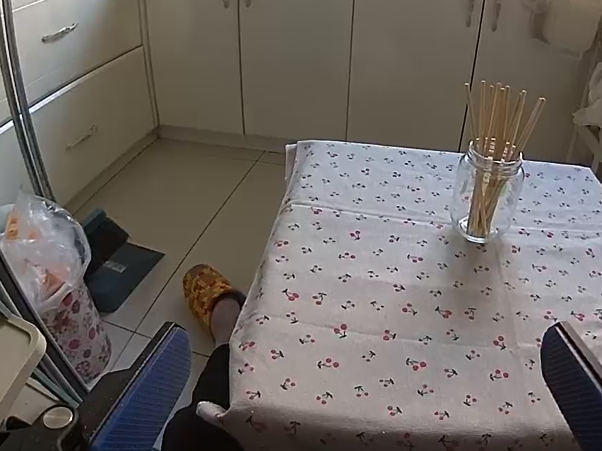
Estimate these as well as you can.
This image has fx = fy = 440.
<question>In a 1x2 grid whose cells are indexed by increasing x, which cell contains the jar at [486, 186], column 0 or column 1?</question>
<answer>column 1</answer>
<question>Looking from the camera, on which side of the slipper would you fail to find the jar, right or left?</question>
<answer>left</answer>
<question>With columns numbered from the right edge, is the column shift that would bring the slipper to the centre positive or negative?</question>
<answer>negative</answer>
